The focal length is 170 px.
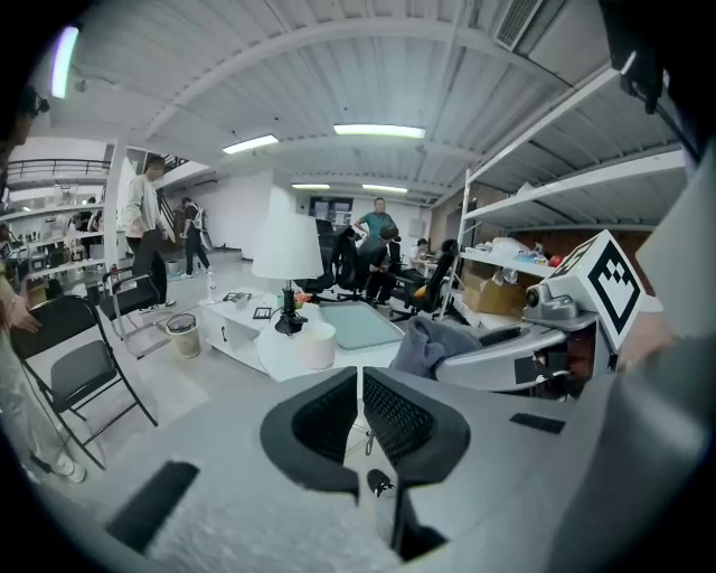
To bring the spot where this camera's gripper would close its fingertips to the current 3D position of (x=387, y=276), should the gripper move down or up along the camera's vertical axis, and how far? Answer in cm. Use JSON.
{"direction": "up", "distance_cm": 16.4}

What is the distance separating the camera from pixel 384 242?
2.054 metres

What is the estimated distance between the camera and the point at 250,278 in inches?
126.89

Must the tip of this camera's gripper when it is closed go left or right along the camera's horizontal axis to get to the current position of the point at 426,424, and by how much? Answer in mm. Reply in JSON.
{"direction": "right", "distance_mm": 21}

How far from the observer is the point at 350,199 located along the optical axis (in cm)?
486.8

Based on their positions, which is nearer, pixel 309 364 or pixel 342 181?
pixel 309 364

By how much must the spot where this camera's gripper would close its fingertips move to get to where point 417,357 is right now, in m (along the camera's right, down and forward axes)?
(0.042, 0.007, 0.020)

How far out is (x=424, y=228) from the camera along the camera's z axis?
4824 mm

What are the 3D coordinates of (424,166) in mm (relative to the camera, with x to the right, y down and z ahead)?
(1444, -2581, 3094)

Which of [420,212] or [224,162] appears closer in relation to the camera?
[224,162]

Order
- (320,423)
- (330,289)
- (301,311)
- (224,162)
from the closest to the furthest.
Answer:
(320,423)
(301,311)
(330,289)
(224,162)

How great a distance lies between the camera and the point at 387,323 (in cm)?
67.1

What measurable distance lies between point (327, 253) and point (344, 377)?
1897mm

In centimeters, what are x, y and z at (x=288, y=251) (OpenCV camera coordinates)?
(-17.2, -8.3, 39.6)

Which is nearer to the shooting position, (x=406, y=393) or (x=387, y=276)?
(x=406, y=393)

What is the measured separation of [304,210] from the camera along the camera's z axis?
507.4cm

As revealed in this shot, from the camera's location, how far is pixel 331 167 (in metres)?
3.754

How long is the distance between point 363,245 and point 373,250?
195mm

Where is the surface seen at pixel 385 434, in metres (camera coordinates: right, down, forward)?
(0.017, 0.091, 0.083)

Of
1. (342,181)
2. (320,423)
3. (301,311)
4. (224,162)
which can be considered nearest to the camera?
(320,423)

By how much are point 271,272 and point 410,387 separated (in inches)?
15.83

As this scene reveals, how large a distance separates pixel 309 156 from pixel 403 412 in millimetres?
4389

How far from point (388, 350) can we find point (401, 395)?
1.471 ft

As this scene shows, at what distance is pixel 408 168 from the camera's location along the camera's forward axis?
3374 millimetres

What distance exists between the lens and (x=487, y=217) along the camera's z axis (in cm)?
131.8

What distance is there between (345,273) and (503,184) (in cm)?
206.4

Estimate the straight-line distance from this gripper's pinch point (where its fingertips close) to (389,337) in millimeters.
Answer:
493
